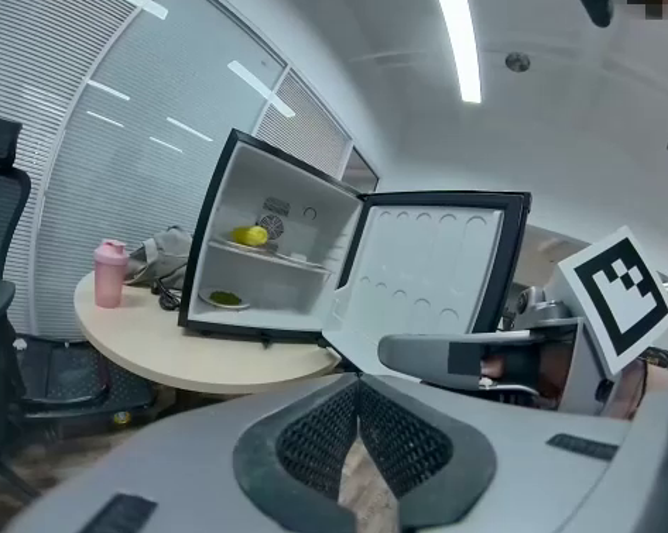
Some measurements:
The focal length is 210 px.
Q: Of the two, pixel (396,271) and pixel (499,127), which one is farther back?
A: pixel (499,127)
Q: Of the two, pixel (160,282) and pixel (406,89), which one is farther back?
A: pixel (406,89)
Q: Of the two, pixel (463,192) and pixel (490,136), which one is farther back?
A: pixel (490,136)
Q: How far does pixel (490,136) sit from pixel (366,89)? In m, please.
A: 1.66 m
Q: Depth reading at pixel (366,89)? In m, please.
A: 2.06 m
